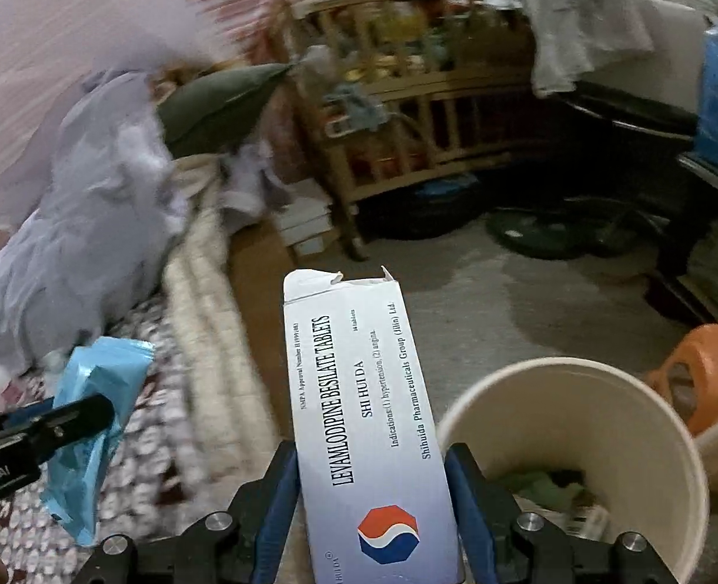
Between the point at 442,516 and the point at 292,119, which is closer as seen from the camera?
the point at 442,516

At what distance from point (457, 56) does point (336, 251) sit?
752mm

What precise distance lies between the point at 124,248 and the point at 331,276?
13.56 inches

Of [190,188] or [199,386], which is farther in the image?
[190,188]

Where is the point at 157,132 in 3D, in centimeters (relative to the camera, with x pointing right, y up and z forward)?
(-24.3, 20.8, 36.9)

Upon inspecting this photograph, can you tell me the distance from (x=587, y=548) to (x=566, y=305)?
920 mm

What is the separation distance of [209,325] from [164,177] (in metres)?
0.187

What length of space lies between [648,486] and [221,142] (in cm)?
68.4

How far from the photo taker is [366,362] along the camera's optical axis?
0.119 m

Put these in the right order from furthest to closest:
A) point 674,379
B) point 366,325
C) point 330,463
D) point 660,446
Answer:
point 674,379
point 660,446
point 366,325
point 330,463

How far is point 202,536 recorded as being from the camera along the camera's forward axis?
61mm

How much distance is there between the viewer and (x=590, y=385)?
0.301 m

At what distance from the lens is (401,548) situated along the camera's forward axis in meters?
0.083

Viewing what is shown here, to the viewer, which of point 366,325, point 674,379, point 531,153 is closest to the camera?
point 366,325

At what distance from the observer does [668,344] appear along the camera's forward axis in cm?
65.5

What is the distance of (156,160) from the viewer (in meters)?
0.346

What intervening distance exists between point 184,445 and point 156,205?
27.3 centimetres

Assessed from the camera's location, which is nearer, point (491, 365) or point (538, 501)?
point (538, 501)

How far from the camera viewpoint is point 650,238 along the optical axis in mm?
937

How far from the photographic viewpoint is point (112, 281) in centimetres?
36.0

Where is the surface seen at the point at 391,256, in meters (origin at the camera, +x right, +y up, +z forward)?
(0.104, 0.112, 1.151)

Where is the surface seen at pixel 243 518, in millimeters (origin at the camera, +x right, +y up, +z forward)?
(-28, -52, 70)

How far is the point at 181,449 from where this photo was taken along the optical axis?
194 millimetres
